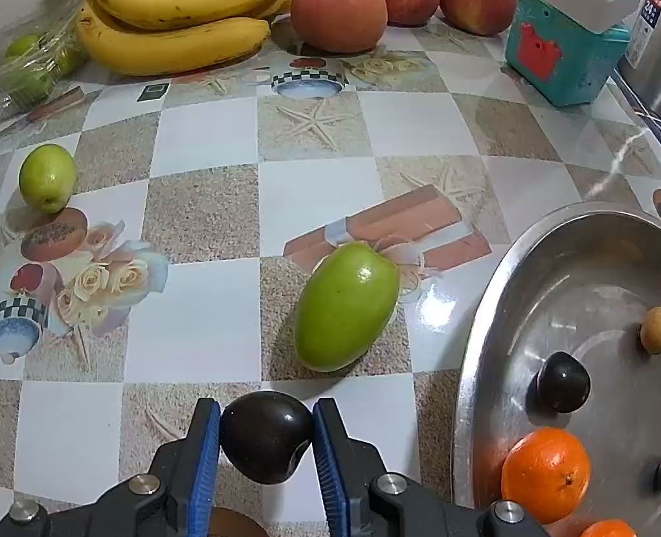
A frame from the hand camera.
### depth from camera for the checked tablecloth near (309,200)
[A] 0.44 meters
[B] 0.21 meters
[B]

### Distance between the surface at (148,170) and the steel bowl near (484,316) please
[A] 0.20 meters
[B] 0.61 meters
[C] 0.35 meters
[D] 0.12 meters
[A]

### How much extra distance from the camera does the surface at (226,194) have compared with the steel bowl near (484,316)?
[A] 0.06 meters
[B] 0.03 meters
[A]

